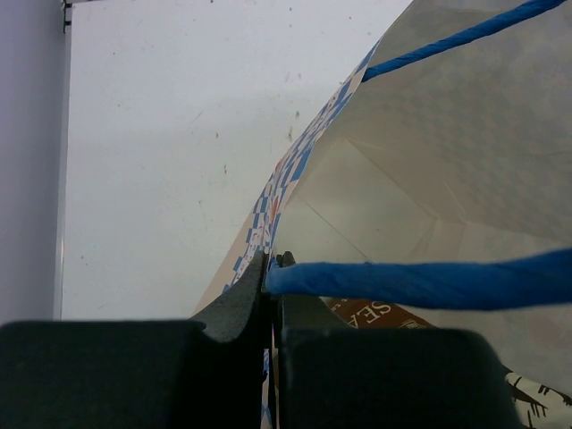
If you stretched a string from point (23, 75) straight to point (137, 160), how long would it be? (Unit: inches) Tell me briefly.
Around 7.2 inches, point to point.
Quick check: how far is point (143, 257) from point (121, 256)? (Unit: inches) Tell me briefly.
It's about 1.1 inches.
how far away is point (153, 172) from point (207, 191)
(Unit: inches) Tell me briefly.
Around 3.0 inches, point to point.
